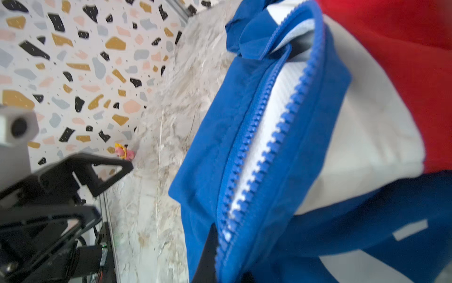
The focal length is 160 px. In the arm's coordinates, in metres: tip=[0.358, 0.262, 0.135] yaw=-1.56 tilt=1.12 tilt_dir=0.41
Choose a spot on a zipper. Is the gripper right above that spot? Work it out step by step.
Zipper: at (236, 223)
Spot straight below the gripper: (288, 232)
Offset right in the picture ~ 0.026 m, after correcting for the viewing angle (in raw pixels, the point is left of the landing spot)
Offset up in the picture ~ 0.002 m
Picture right, in the arm's axes = (cos(yaw), sin(yaw)) = (cos(-1.56), sin(-1.56)) = (0.011, -1.000)
Picture up, in the arm's axes = (-sin(yaw), cos(yaw)) = (1.000, 0.011)
Move = offset right * picture right + offset up * picture up = 0.026 * (0.011, -1.000) + 0.002 * (1.000, 0.011) = (0.002, -0.026) m
Goal = tip + move = (0.358, 0.262) + (0.002, -0.026) = (0.360, 0.236) m
Length of the move = sqrt(0.002**2 + (-0.026)**2) = 0.026 m
Lined up (within 0.02 m)? 0.026 >= 0.02, so no
